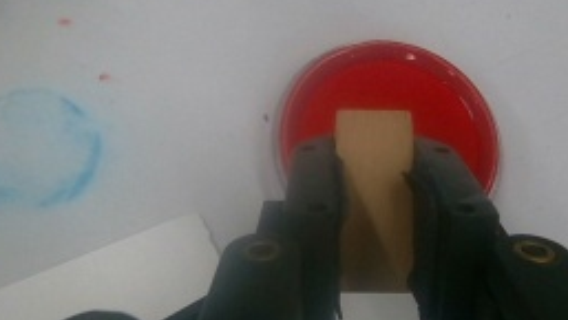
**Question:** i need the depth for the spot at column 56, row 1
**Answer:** about 195 millimeters

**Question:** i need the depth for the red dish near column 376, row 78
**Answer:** about 171 millimeters

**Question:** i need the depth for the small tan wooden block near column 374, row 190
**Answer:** about 94 millimeters

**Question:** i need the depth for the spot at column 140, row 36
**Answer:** about 190 millimeters

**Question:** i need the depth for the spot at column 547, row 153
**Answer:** about 176 millimeters

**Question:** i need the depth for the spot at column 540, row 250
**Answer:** about 69 millimeters

